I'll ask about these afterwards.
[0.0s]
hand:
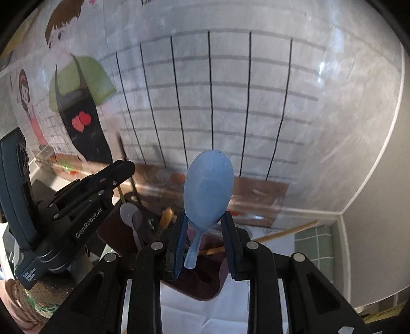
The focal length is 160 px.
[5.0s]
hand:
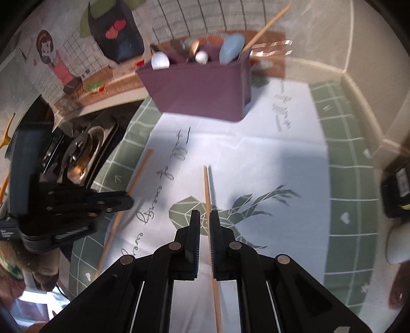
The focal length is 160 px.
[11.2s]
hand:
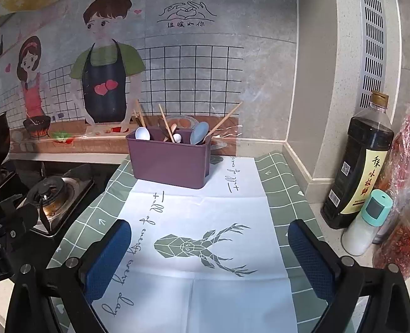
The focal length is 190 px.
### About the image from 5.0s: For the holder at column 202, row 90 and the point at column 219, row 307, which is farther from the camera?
The holder at column 202, row 90, I'd say.

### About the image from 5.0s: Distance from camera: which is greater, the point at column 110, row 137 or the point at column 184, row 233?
That would be the point at column 110, row 137.

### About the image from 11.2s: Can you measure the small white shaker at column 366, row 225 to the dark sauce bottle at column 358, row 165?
It's about 9.9cm.

